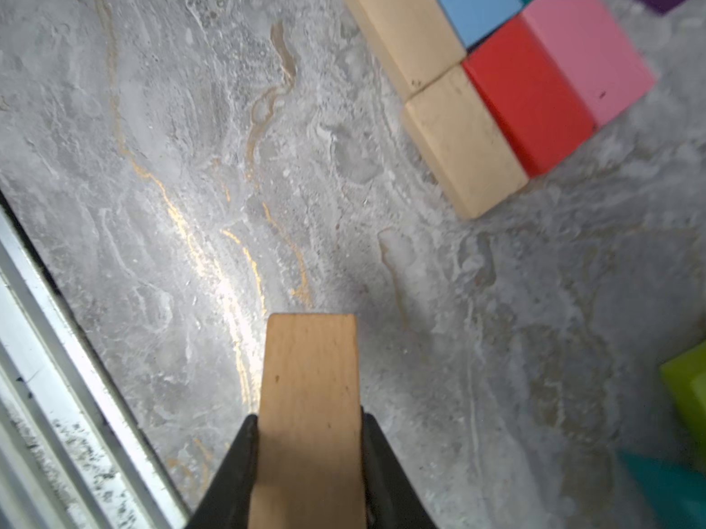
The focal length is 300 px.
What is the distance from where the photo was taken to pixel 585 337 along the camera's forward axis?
177 millimetres

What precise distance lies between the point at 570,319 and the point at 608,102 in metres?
0.098

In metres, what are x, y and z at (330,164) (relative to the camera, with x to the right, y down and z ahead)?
(-0.013, -0.048, 0.154)

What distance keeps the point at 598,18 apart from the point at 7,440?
0.353 metres

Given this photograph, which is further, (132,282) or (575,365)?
(575,365)

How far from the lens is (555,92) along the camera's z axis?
152mm

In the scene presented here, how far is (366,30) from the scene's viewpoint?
147 millimetres

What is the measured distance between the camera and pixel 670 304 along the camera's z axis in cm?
18.1

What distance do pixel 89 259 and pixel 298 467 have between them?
0.487ft

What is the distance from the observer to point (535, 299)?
17.2cm

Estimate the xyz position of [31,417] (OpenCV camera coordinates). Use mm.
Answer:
(-173, 77, 141)

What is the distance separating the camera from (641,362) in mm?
181

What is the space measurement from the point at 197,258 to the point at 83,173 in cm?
7.2

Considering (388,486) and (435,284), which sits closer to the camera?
(388,486)

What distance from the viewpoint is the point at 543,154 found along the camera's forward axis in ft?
0.497

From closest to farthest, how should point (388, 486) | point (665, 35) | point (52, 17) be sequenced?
1. point (388, 486)
2. point (52, 17)
3. point (665, 35)

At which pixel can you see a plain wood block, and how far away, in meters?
(311,371), 0.088 meters

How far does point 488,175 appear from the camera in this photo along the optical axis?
0.497ft
